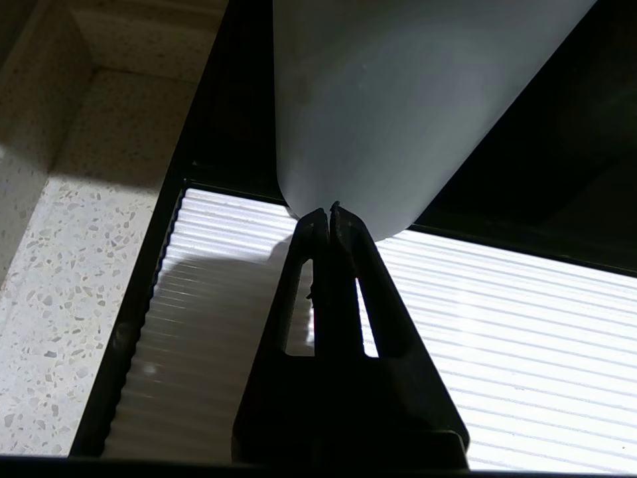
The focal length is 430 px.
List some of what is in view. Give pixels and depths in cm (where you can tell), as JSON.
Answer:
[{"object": "white ribbed top panel", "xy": [531, 344], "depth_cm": 17.8}, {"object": "pale grey cup", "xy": [399, 100]}]

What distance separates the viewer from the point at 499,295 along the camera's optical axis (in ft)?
0.609

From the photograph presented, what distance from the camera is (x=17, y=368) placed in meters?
0.185

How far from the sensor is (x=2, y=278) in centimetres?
19.6

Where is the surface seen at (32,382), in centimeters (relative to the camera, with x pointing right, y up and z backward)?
(-12.7, -6.4, -18.4)

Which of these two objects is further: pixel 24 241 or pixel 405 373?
pixel 24 241

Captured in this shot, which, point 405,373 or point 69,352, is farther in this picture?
point 69,352

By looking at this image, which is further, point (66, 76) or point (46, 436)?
point (66, 76)

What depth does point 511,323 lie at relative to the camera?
182 millimetres

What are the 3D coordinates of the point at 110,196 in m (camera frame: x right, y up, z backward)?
(-0.109, 0.023, -0.221)

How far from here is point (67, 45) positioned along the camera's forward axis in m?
0.222

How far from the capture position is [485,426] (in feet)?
0.542

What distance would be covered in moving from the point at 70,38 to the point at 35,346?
0.159 m

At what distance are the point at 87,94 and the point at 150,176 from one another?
69 mm

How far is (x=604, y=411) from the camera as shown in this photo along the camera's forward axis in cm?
16.9

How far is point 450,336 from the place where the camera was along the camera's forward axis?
0.178 meters

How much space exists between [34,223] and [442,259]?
0.649 feet
